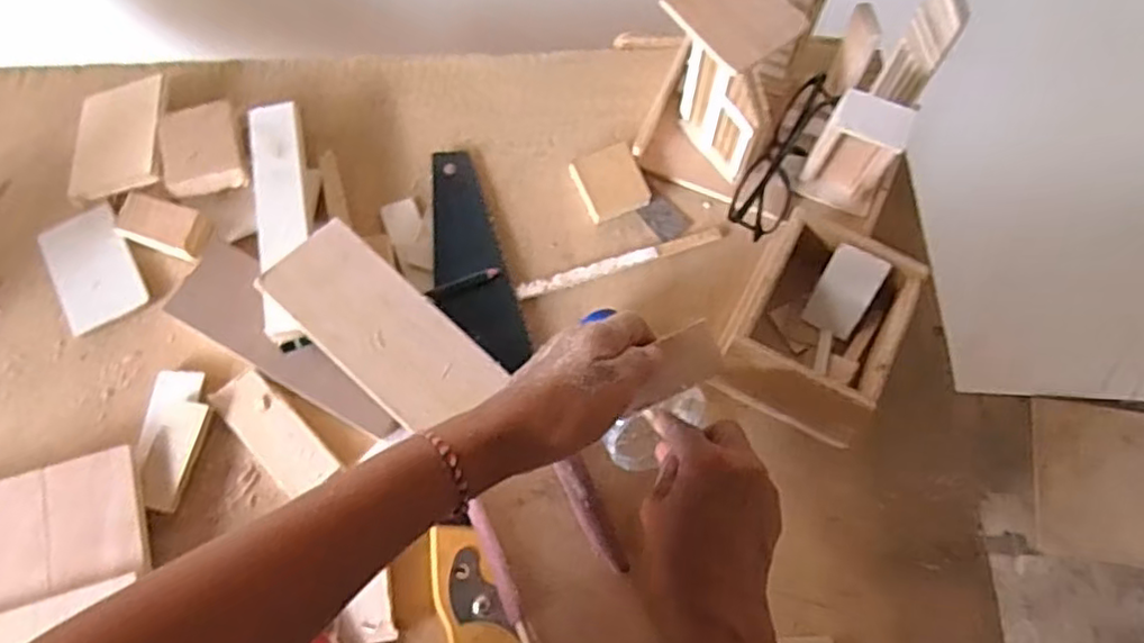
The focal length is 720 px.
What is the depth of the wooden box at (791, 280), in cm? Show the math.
Opposite edges: (858, 232), (776, 419)
Actual size ≈ 13.0 cm
Apparent size = √((858 - 776)² + (419 - 232)²) = 204 px
Distance = focal length × actual size / apparent size = 720 × 13.0 / 204 = 45.9 cm
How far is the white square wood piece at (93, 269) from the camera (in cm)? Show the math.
Opposite edges: (68, 218), (112, 322)
Actual size ≈ 7.8 cm
Apparent size = √((112 - 68)² + (322 - 218)²) = 113 px
Distance = focal length × actual size / apparent size = 720 × 7.8 / 113 = 49.7 cm
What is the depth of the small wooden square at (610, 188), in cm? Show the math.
Opposite edges: (595, 151), (625, 214)
Actual size ≈ 5.0 cm
Apparent size = √((625 - 595)² + (214 - 151)²) = 70 px
Distance = focal length × actual size / apparent size = 720 × 5.0 / 70 = 51.4 cm
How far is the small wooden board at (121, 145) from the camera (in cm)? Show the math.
Opposite edges: (162, 75), (70, 198)
Actual size ≈ 11.2 cm
Apparent size = √((162 - 70)² + (198 - 75)²) = 154 px
Distance = focal length × actual size / apparent size = 720 × 11.2 / 154 = 52.4 cm
